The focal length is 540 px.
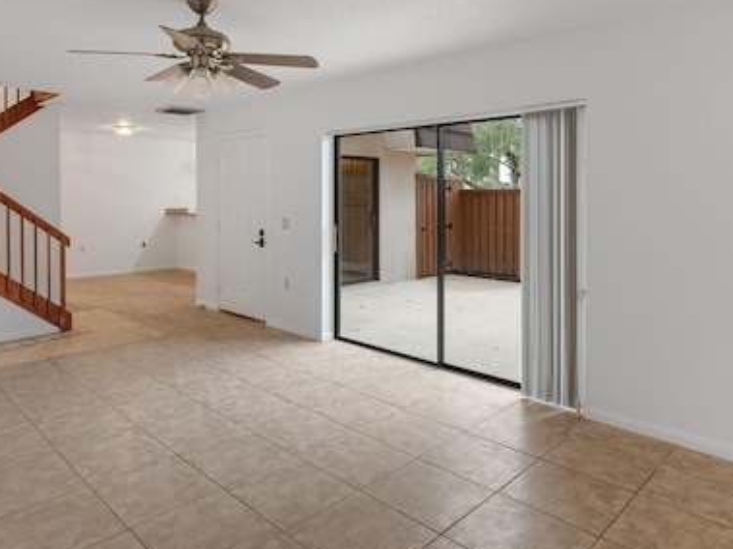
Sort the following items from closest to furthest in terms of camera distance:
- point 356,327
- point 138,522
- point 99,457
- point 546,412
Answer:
point 138,522, point 99,457, point 546,412, point 356,327

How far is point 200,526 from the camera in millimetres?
2412

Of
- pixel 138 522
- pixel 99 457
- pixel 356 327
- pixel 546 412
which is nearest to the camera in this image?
pixel 138 522

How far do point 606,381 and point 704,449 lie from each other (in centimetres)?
57

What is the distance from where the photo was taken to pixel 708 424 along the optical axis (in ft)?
10.6

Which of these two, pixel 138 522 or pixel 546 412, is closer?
pixel 138 522

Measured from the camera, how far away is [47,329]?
213 inches

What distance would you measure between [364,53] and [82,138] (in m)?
6.84

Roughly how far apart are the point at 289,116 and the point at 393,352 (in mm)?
2510

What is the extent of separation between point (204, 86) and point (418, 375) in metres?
2.74

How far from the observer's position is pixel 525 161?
3740 mm

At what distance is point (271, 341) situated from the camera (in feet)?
17.3

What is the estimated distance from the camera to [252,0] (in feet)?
8.93

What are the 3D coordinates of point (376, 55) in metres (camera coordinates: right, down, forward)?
(0.07, -1.67, 3.89)

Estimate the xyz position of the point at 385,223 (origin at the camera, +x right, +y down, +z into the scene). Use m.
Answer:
(0.24, -0.74, 7.38)

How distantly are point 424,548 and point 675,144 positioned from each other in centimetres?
250

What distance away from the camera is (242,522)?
2.45 metres

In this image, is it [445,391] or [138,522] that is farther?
[445,391]

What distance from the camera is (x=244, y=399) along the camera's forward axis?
3807mm

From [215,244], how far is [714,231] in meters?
5.06

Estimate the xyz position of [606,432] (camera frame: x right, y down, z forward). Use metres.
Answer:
(1.41, 0.91, 3.47)

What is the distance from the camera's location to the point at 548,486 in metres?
2.84
